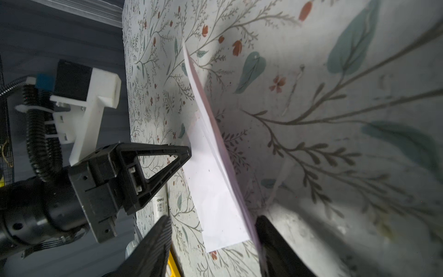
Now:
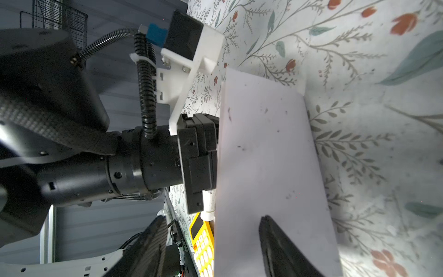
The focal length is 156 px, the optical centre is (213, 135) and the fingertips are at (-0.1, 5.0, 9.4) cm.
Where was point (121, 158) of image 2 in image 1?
[18, 208]
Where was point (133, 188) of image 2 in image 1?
[41, 234]
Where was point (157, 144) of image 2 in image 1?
[67, 183]
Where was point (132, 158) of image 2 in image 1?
[31, 205]
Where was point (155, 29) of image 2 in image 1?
[44, 79]
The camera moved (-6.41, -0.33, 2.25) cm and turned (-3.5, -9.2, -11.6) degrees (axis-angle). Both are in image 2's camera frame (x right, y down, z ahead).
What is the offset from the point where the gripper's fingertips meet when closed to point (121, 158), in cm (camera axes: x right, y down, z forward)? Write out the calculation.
In image 1: (18, 208)
Lens distortion: small
Corrected for the turn = (18, 208) rotated by (3.5, 9.2, 11.6) degrees = (67, 155)
Disparity in x = 67 - 121 = -54 px
Pixels from centre = 67 - 213 = -146 px
Depth = (focal length * move right - pixels from centre * move ahead) / disparity = (156 * (-6.41) - (-146) * 2.25) / (-54) = (-999.96 - (-328.5)) / (-54) = -671.46 / (-54) = 12.4 cm
Right of the camera = (x - centre x) * depth / focal length = (121 - 213) * 12.4 / 156 = -7.3 cm
Down from the camera = (y - centre y) * depth / focal length = (158 - 135) * 12.4 / 156 = 1.8 cm
From the fingertips = (right, down, depth) - fingertips = (-7.3, 1.8, 12.4) - (-0.1, 5.0, 9.4) = (-7.2, -3.2, 3.0) cm
Would closing now pinch that exact spot? no
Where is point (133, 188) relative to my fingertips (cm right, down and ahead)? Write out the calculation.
In image 1: (41, 234)
Lens distortion: small
Corrected for the turn = (41, 234) rotated by (3.5, 9.2, 11.6) degrees = (80, 180)
Disparity in x = 80 - 133 = -53 px
Pixels from centre = 80 - 213 = -133 px
Depth = (focal length * move right - pixels from centre * move ahead) / disparity = (156 * (-6.41) - (-133) * 2.25) / (-53) = (-999.96 - (-299.25)) / (-53) = -700.71 / (-53) = 13.2 cm
Right of the camera: about -6.8 cm
Down from the camera: about 4.2 cm
From the fingertips = (right, down, depth) - fingertips = (-6.8, 4.2, 13.2) - (-0.1, 5.0, 9.4) = (-6.7, -0.8, 3.8) cm
Would closing now pinch that exact spot? no
